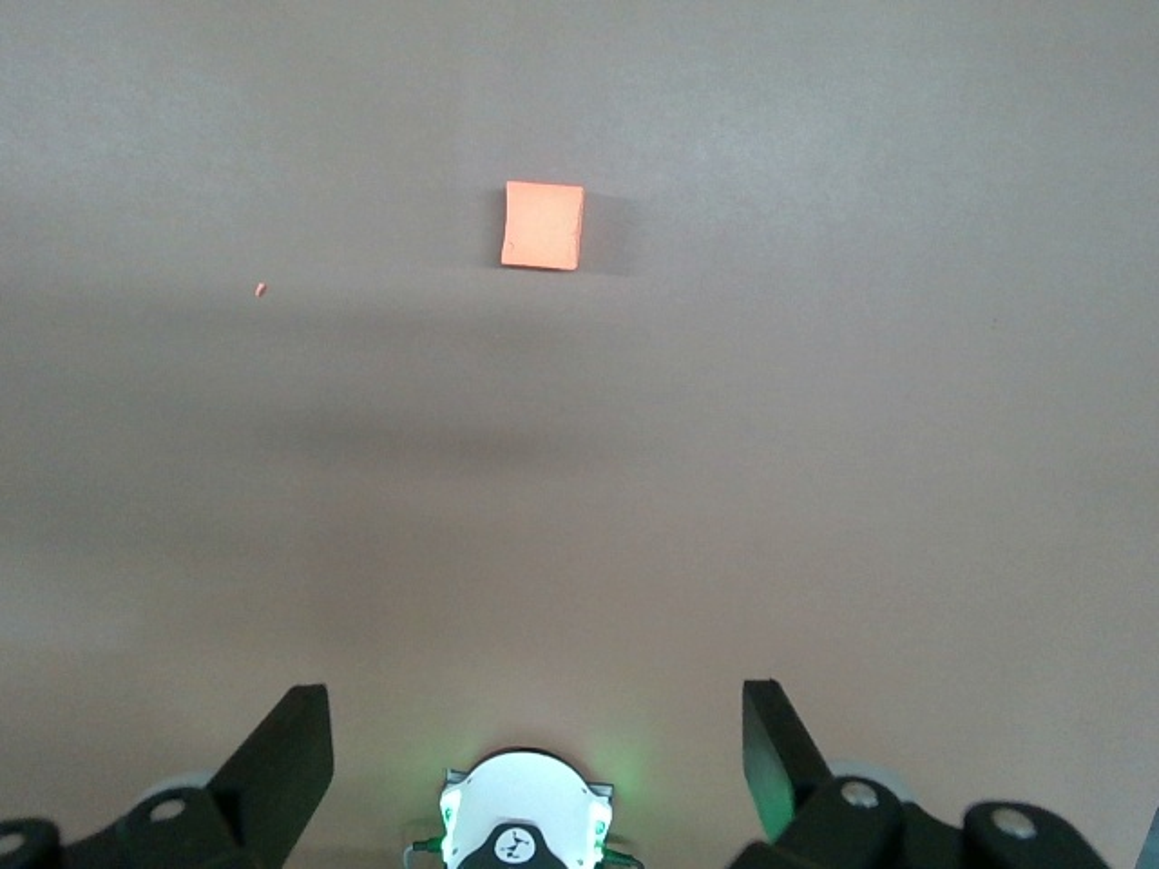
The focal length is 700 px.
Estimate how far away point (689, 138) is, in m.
0.577
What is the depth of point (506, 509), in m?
0.682
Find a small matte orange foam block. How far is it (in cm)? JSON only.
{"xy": [545, 212], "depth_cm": 54.5}
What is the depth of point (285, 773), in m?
0.126
